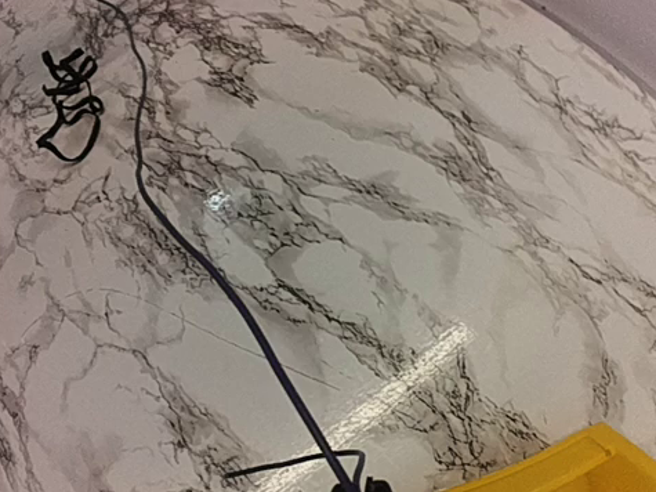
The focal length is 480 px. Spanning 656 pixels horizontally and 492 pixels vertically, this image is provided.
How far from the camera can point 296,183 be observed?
0.350 metres

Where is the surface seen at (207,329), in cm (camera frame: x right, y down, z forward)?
(-7.9, 5.4, 30.3)

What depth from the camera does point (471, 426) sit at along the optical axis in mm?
265

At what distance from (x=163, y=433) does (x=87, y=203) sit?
0.196m

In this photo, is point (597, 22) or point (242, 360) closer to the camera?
point (242, 360)

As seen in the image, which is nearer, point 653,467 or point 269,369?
point 653,467

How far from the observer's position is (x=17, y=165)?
0.385 meters

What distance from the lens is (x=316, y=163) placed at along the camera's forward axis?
357 mm

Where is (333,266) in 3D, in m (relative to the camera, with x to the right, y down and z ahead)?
(0.004, 0.013, 0.318)

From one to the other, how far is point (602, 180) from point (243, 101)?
1.009 ft

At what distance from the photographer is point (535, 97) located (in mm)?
382

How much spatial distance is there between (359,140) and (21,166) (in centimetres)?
31.5

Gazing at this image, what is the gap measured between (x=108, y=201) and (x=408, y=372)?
263 mm

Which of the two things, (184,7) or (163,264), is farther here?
(184,7)

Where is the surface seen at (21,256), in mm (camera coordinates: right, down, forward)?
(-254, 7, 338)

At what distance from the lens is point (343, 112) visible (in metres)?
0.380

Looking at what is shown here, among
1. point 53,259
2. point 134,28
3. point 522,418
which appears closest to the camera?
point 522,418

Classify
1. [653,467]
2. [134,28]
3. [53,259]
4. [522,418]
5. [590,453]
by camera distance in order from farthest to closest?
[134,28] → [53,259] → [522,418] → [590,453] → [653,467]

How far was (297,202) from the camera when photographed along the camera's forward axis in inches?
13.51

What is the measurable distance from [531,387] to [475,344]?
4.6cm

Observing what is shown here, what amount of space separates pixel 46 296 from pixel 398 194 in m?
0.278

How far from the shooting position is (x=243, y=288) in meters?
0.315

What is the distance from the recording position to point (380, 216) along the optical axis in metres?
0.334
